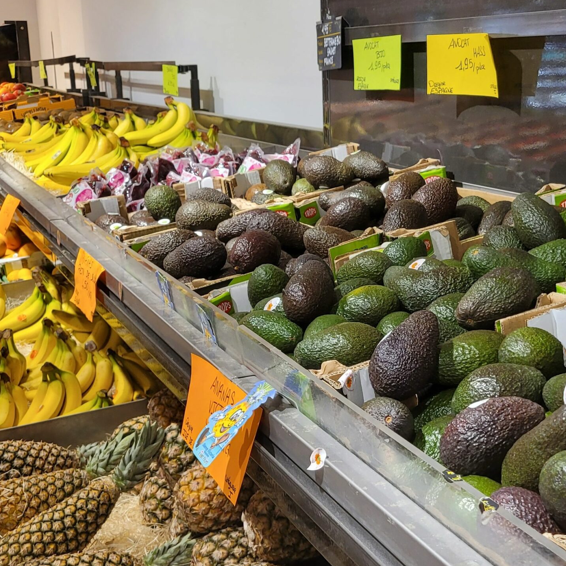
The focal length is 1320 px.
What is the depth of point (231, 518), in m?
1.717
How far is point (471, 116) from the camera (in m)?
2.166
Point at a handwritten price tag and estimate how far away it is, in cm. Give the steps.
Position in the image: (198, 414)
Edges: (197, 354), (236, 501)
Apparent size = sqrt((236 - 197)^2 + (501 - 354)^2) = 152 px
Real size ≈ 15.6 cm
Distance from the camera = focal length * real size / apparent size = 1320 * 15.6 / 152 = 135.5 cm
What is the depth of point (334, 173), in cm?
219.6
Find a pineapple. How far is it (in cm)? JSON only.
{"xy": [73, 513], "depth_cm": 180.9}
